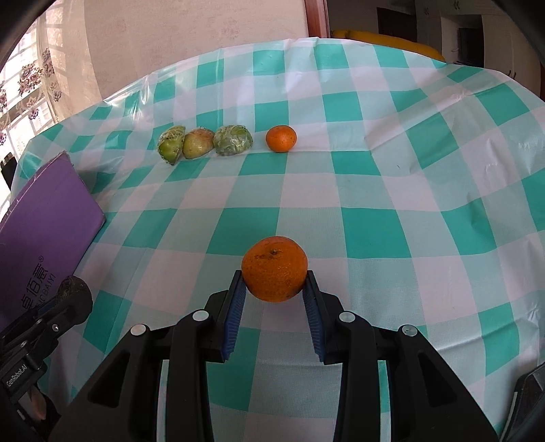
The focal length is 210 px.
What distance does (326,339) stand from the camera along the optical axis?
7.0 cm

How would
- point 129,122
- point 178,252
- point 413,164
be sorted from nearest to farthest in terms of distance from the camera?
1. point 178,252
2. point 413,164
3. point 129,122

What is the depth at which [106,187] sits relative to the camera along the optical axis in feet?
0.99

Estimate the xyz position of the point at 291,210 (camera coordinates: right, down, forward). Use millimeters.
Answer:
(16, -14, 195)

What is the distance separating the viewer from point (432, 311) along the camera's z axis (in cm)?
10.9

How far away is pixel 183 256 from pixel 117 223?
13.8cm

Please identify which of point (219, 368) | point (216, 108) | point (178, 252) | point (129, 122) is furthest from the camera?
point (129, 122)

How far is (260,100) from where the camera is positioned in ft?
1.02

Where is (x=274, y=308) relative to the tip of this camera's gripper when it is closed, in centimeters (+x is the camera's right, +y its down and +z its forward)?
(-0.1, 1.9, 0.3)

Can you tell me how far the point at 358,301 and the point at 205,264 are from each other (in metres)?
0.12

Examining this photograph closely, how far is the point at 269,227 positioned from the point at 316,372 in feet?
0.40

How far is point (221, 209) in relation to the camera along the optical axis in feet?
0.68

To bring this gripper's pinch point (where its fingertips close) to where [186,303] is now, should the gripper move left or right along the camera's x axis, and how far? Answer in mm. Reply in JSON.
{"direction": "left", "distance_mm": 67}

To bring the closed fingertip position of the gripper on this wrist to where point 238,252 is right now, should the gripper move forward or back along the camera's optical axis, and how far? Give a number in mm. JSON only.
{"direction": "forward", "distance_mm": 39}

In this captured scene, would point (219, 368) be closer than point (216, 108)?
Yes

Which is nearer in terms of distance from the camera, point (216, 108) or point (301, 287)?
point (301, 287)

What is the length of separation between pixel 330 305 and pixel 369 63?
38.4 centimetres

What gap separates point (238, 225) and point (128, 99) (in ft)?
1.57

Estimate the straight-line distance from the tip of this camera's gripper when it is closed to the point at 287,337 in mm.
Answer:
36

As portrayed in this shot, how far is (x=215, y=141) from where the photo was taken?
28.2 cm

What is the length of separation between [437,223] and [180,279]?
242 millimetres

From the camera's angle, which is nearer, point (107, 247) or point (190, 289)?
point (190, 289)

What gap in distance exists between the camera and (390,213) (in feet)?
0.58

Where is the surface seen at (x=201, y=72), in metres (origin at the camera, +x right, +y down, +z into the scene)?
(-0.140, -0.298, 0.309)

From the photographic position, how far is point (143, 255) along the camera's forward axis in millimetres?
178

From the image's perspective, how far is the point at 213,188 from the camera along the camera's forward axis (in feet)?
0.78

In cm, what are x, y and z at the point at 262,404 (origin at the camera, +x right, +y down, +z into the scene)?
(-0.6, 10.4, 8.9)
